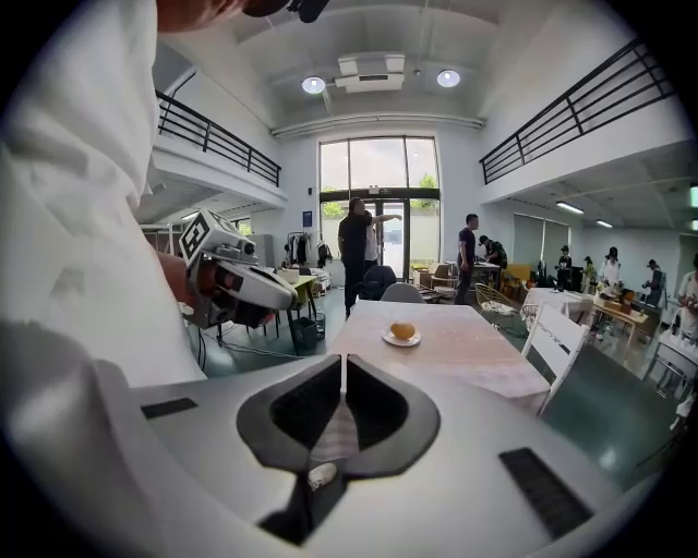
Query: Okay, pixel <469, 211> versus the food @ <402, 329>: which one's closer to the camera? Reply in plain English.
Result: The food @ <402, 329>.
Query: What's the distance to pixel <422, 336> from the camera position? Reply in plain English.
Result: Its depth is about 0.60 m.
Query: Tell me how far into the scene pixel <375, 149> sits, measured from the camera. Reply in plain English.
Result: 4.26 m.
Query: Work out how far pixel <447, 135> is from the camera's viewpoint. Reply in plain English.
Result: About 3.46 m from the camera.
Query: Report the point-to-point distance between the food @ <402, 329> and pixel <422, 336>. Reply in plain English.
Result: Estimated: 0.11 m.
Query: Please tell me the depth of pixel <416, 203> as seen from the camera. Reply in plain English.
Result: 4.29 m.
